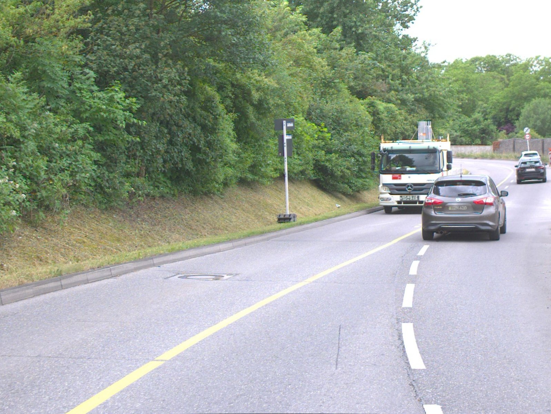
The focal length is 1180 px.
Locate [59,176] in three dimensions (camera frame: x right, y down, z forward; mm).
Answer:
(-4066, -579, 22210)

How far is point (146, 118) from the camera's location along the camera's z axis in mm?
24553

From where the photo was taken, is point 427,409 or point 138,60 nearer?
point 427,409

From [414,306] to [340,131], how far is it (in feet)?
107

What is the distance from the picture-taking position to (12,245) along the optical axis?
1914 centimetres

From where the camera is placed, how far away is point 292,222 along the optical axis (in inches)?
1277

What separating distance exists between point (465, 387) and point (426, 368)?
3.08 ft

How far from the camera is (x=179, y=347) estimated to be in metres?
10.6

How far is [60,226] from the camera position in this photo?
850 inches

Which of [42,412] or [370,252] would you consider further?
[370,252]

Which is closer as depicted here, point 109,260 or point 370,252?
point 109,260

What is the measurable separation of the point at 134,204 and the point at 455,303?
1218 centimetres

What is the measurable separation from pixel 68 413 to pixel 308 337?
4.09 m

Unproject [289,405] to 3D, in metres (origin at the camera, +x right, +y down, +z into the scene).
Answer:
(0.09, 1.34, 8.03)

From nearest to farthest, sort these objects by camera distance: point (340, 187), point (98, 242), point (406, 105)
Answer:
point (98, 242) → point (340, 187) → point (406, 105)

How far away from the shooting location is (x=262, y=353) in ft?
33.9

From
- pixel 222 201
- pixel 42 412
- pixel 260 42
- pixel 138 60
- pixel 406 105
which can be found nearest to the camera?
pixel 42 412

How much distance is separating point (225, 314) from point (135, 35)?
44.6ft

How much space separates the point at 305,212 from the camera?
113 feet

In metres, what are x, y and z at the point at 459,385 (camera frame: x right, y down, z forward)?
(1.38, 1.33, 8.88)

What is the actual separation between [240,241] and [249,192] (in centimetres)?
1140

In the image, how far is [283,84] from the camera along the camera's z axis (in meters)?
33.9

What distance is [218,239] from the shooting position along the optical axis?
2448 cm
